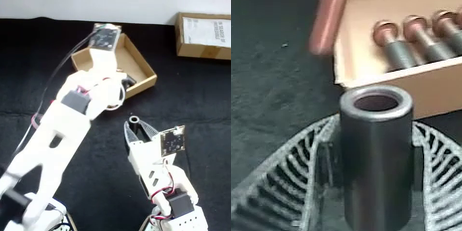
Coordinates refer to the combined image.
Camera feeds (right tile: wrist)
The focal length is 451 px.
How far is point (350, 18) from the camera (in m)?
0.362
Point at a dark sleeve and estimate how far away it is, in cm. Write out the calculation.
Pixel: (374, 167)
Edge pixels: (341, 161), (413, 160)
Span in pixels = sqrt((413 - 341)^2 + (161 - 160)^2) = 72 px
Real span ≈ 2.0 cm
Depth = focal length * real span / span in pixels = 451 * 2.0 / 72 = 12.5 cm
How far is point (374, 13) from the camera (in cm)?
36.2
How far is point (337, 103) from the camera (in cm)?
29.9
